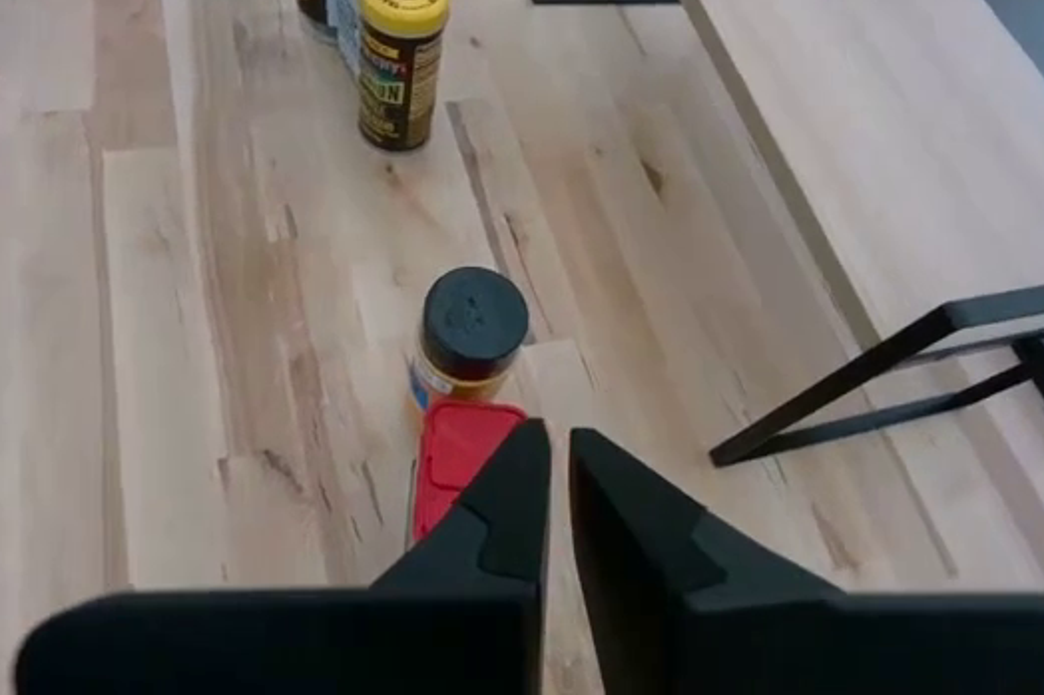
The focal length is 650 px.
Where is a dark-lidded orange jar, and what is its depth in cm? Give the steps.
Pixel: (477, 317)
Edges: (457, 399), (487, 269)
Size in the image = √((487 − 457)² + (399 − 269)²) = 133 px
Actual size ≈ 5.9 cm
Depth = focal length × actual size ÷ size in the image = 650 × 5.9 ÷ 133 = 28.8 cm
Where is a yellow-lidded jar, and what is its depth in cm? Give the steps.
Pixel: (409, 78)
Edges: (359, 64), (439, 64)
Size in the image = 439 − 359 = 80 px
Actual size ≈ 4.7 cm
Depth = focal length × actual size ÷ size in the image = 650 × 4.7 ÷ 80 = 38.2 cm
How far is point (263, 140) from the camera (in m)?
0.42
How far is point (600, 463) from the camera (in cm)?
8.9
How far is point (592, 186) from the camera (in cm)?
45.6
